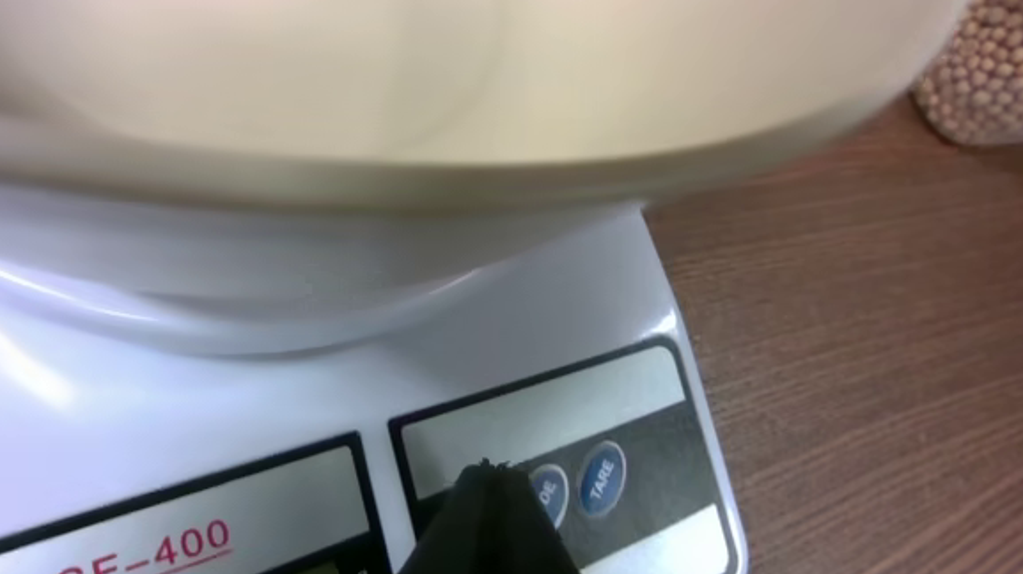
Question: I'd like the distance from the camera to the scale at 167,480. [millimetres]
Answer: 86 millimeters.

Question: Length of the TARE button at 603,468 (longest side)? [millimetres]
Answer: 14 millimeters.

